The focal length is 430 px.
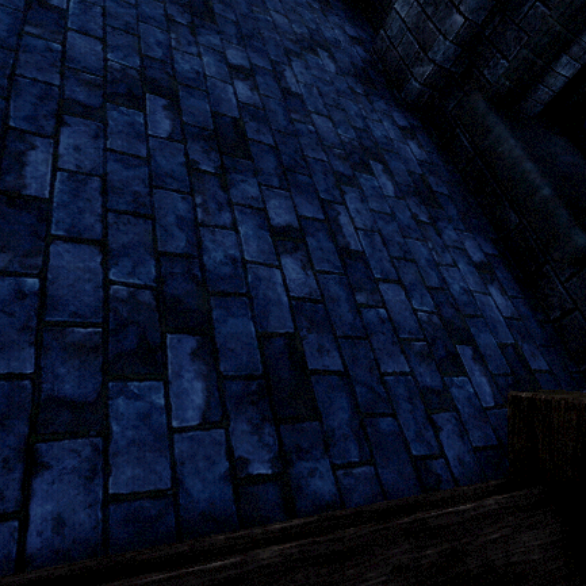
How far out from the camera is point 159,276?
170 cm

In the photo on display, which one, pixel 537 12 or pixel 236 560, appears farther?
pixel 537 12

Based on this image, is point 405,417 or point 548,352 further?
point 548,352

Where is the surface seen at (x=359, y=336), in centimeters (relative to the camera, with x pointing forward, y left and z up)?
(199, -31, -20)

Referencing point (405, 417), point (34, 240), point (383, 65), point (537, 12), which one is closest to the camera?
point (34, 240)

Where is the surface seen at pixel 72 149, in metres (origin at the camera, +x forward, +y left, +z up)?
(1.91, 0.94, 0.61)

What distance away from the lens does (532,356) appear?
99.6 inches

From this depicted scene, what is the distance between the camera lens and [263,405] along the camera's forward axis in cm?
156

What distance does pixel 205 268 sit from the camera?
1.83 metres

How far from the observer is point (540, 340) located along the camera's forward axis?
8.79ft

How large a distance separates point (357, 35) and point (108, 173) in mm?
3800

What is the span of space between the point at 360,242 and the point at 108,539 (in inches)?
72.3

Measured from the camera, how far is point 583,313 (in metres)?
2.69

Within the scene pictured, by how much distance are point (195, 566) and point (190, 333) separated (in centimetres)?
82

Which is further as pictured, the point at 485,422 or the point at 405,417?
the point at 485,422

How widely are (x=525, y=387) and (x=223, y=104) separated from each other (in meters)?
2.38

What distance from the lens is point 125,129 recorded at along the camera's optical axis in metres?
2.14

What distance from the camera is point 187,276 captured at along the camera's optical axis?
1.76 meters

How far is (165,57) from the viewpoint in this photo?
8.86ft

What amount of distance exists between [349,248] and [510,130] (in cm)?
164

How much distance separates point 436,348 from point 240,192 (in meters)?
1.27

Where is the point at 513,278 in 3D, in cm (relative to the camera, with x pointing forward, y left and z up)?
(301, -155, 10)

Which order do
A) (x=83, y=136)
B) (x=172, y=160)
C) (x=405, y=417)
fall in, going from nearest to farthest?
(x=405, y=417)
(x=83, y=136)
(x=172, y=160)
